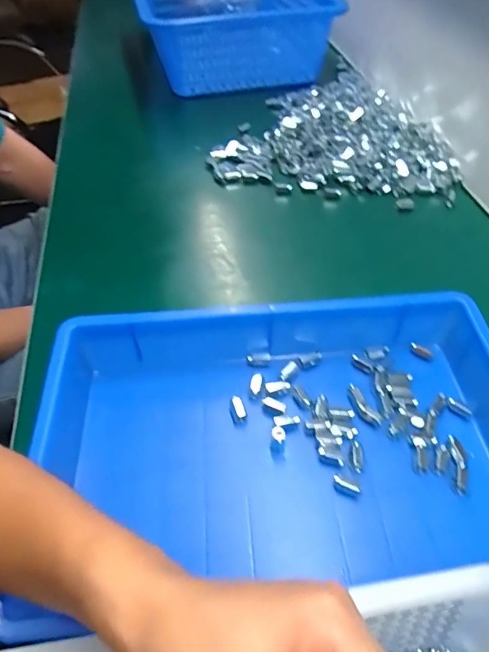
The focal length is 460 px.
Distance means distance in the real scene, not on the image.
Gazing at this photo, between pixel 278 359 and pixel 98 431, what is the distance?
178mm

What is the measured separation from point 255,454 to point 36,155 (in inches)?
26.94

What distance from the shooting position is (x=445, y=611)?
24.5cm

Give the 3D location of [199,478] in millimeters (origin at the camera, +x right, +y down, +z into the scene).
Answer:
(-37, 129, 381)

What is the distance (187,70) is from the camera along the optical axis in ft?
2.76

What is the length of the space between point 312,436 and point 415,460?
0.09m

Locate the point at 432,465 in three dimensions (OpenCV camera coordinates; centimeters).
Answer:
(15.3, 11.4, 36.4)

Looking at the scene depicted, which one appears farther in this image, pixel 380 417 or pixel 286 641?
pixel 380 417

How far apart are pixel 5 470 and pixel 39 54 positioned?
191.2cm

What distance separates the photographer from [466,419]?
390 millimetres

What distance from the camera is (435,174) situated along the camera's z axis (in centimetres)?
65.5

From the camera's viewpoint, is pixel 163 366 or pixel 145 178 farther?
pixel 145 178

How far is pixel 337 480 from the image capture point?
35.2cm

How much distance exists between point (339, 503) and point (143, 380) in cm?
20.5

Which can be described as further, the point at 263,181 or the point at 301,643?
the point at 263,181

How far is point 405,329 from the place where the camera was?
44.2 cm

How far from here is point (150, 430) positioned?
1.355 ft

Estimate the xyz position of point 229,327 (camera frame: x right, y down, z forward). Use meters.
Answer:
(-0.013, 0.003, 0.417)

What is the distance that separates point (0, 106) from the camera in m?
1.32

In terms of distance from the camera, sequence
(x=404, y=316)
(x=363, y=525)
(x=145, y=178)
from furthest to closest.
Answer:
(x=145, y=178), (x=404, y=316), (x=363, y=525)

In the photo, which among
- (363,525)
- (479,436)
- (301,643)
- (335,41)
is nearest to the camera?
(301,643)

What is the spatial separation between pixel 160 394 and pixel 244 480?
114 millimetres

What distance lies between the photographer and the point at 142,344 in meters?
0.42
